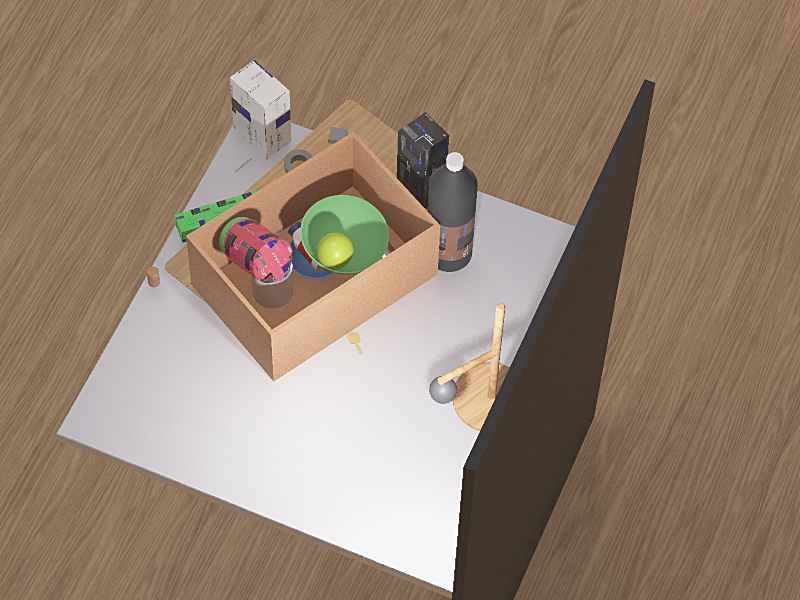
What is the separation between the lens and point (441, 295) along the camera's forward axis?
4491 mm

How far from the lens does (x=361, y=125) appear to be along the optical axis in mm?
4683

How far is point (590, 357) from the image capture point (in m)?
4.694

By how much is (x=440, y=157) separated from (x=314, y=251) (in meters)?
0.295

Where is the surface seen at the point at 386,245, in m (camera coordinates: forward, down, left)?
(4.412, -0.100, 0.025)

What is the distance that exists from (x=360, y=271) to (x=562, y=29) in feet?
4.991

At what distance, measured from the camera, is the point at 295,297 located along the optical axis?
4.477 metres

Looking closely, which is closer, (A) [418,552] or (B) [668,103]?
(A) [418,552]

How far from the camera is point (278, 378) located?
4.391 m

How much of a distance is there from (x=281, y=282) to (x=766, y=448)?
1296mm

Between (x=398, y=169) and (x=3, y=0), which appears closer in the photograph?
(x=398, y=169)

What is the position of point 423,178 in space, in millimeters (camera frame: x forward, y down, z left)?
(4482, -226, -44)

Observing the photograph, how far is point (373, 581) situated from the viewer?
4968 mm

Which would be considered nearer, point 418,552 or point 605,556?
point 418,552

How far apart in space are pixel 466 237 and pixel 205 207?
1.650 ft

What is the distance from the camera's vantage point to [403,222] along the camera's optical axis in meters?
4.488

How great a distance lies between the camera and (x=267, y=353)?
432.2cm
